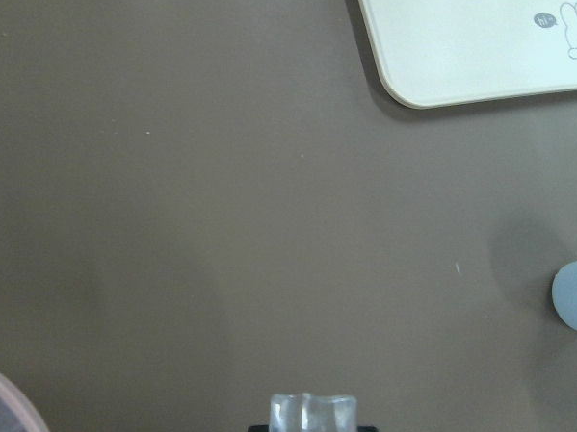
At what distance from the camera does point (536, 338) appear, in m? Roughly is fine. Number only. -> 0.36
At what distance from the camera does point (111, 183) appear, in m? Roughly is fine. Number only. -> 0.30
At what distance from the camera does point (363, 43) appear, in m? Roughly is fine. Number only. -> 0.37
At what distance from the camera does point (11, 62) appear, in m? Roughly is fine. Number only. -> 0.29
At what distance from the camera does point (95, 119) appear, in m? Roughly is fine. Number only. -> 0.30
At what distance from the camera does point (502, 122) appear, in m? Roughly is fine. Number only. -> 0.40
